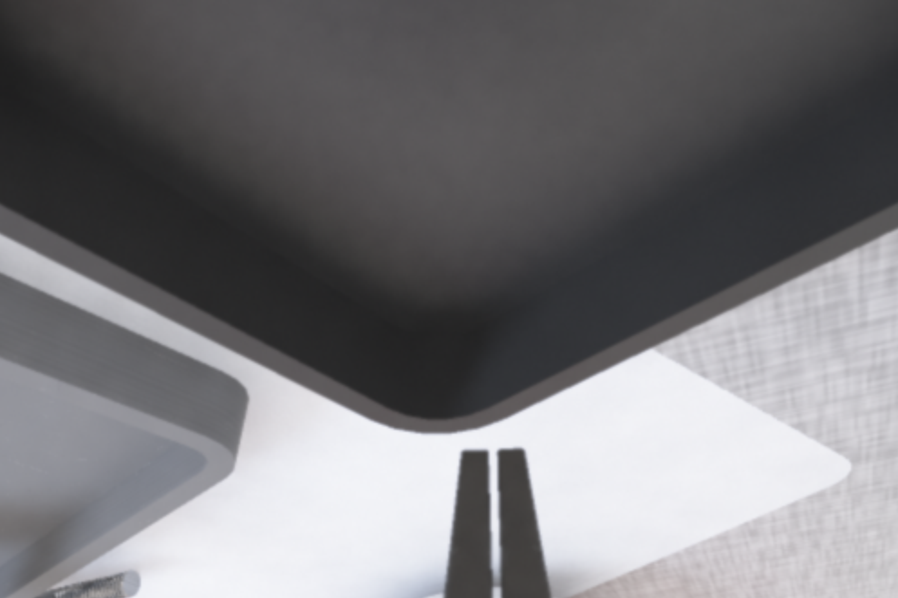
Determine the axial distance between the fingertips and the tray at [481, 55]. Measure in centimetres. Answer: 5.0 centimetres.
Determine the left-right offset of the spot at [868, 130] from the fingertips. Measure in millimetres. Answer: Right 75 millimetres.
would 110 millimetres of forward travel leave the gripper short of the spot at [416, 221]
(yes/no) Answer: No.
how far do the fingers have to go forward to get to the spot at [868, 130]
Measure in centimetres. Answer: 5.1 centimetres.
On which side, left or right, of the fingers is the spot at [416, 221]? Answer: Left.
